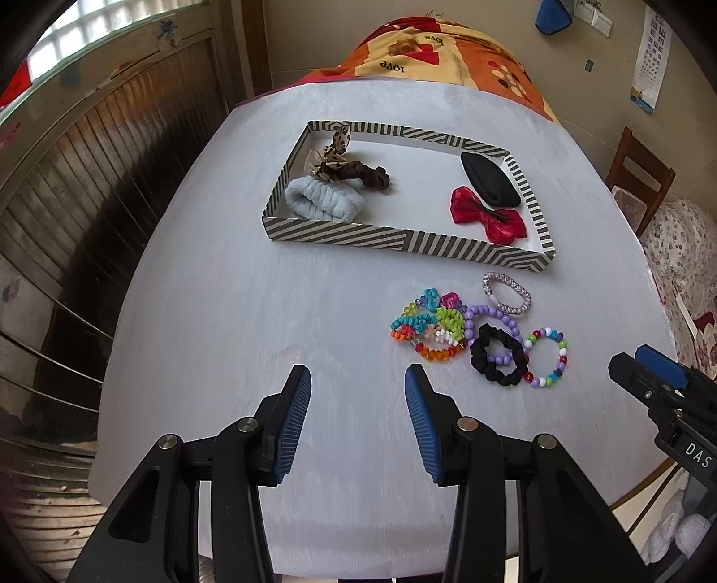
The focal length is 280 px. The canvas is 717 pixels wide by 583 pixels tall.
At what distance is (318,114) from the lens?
402mm

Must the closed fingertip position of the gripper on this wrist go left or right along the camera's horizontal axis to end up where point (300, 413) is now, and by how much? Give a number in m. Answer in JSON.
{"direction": "left", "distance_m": 0.023}

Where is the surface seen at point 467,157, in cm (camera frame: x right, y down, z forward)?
(15.9, -20.8, 34.1)

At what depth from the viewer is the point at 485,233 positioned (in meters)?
0.306

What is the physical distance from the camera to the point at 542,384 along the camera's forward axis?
0.217 m

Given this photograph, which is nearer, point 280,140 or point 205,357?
point 205,357

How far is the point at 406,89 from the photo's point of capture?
0.408 meters

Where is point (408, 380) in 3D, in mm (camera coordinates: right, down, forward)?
(21, 34, 113)

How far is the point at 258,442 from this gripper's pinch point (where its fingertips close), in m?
0.066

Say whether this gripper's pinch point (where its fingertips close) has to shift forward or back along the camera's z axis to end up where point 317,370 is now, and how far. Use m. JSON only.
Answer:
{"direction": "forward", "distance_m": 0.096}

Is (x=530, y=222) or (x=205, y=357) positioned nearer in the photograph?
(x=205, y=357)

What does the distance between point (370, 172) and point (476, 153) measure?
0.176m

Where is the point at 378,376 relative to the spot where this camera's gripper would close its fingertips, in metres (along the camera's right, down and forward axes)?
(0.017, 0.029, 0.096)

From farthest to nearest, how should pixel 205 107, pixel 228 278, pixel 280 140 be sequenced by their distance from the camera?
pixel 205 107, pixel 280 140, pixel 228 278

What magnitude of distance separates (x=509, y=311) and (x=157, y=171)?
0.599 m

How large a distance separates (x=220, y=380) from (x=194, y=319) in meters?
0.071

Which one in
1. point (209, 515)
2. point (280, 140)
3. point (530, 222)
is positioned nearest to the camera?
point (209, 515)

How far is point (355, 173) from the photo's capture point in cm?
30.5

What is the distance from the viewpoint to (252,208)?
12.19 inches

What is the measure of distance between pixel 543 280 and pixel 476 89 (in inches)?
16.79

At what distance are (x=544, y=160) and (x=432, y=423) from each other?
0.581 meters

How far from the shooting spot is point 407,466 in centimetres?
19.2

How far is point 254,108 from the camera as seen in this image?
416 mm

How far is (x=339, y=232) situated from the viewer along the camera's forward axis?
0.872 ft

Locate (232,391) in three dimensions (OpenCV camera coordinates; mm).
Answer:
(-110, 79, 213)

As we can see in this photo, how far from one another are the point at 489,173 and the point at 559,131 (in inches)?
14.98

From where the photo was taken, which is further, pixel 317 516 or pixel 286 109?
pixel 286 109
